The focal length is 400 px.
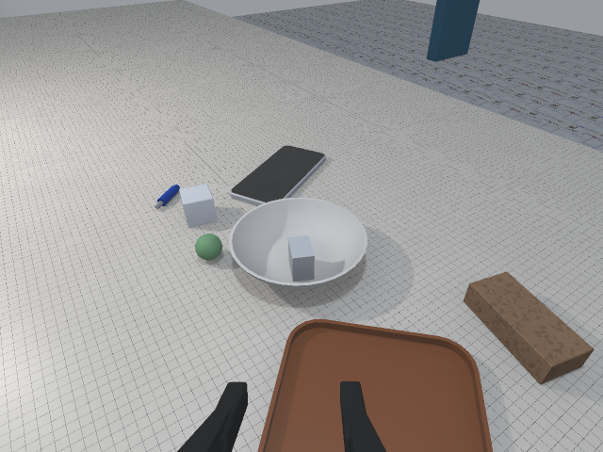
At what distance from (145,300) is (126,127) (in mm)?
408

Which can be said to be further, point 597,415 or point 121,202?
point 121,202

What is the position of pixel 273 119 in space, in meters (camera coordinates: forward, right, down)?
(0.689, -0.048, -0.184)

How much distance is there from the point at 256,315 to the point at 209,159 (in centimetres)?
30.0

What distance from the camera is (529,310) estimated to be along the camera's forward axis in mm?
321

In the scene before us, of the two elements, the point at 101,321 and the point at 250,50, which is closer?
the point at 101,321

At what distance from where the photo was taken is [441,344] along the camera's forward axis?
0.318 meters

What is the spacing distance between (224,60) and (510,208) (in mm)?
761

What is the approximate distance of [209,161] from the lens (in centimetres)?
57.1

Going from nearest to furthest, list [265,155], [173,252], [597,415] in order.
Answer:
[597,415], [173,252], [265,155]

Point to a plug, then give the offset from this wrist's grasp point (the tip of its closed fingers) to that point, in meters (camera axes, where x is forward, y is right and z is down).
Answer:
[167, 196], offset (0.359, -0.159, -0.087)

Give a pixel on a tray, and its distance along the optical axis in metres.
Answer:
[397,385], 0.293 metres

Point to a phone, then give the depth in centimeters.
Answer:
(278, 175), 52.2 centimeters

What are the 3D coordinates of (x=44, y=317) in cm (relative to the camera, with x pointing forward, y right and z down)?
(34.9, -22.4, 8.0)

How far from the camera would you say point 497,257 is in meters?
0.406

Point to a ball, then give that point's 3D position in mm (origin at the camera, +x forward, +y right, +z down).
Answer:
(208, 247), at (389, -90, 21)

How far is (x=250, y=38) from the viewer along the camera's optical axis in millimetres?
1150

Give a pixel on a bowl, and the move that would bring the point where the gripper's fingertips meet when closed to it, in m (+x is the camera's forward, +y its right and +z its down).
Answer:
(291, 218), offset (0.316, -0.008, -0.059)

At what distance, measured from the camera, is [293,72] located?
35.08 inches

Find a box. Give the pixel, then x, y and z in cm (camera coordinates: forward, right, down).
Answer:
[527, 327], at (30.8, 17.3, 7.8)

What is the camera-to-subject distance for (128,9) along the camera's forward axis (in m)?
1.517

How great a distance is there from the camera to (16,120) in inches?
27.28

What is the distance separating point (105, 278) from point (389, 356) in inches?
10.75
